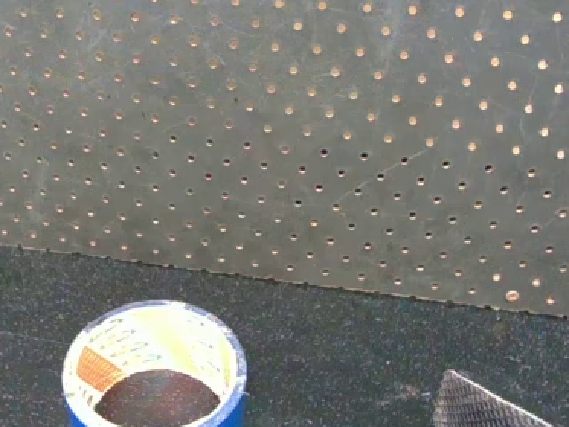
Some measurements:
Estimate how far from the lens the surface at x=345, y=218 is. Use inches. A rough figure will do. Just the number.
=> 14
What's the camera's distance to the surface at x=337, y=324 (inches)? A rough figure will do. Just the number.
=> 13
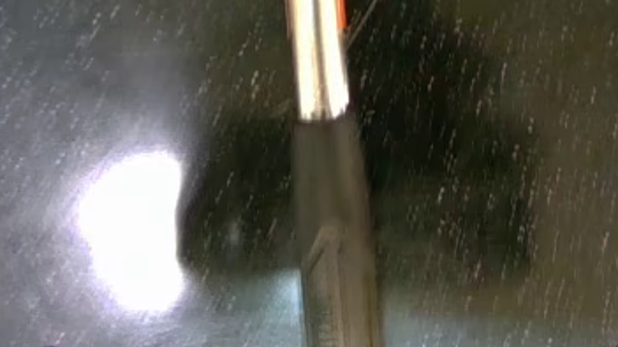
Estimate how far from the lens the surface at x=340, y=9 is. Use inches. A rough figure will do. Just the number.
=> 5
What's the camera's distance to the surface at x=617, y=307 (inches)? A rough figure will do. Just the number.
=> 6
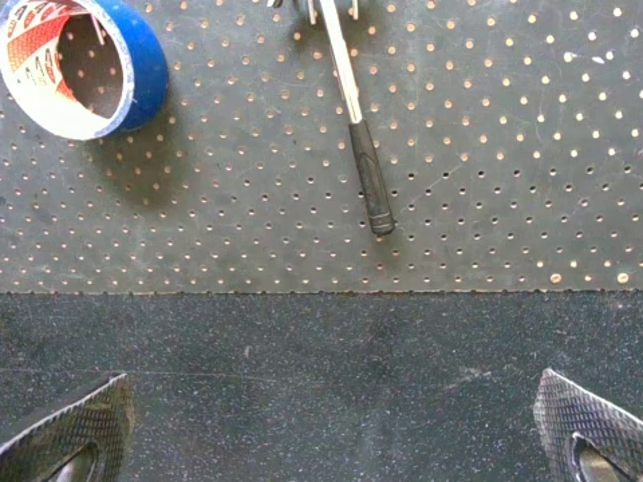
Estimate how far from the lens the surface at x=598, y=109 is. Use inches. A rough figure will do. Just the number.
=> 11
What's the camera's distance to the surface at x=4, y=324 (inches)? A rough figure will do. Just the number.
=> 15
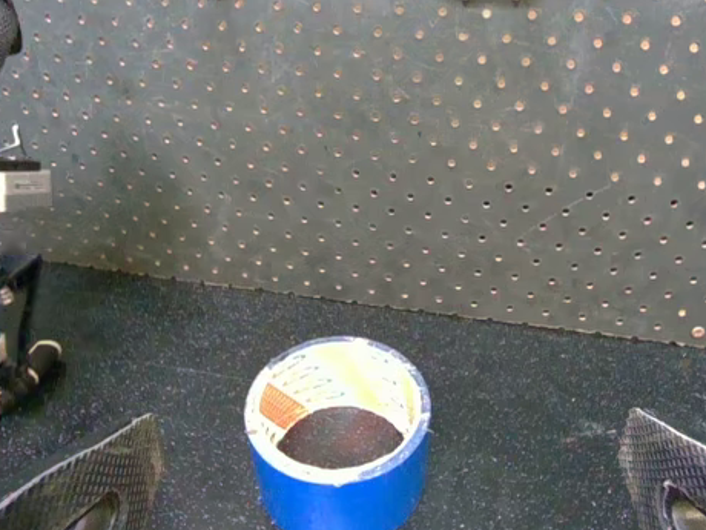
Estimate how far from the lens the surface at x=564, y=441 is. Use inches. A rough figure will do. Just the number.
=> 10
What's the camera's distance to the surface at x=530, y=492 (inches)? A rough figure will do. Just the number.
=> 9
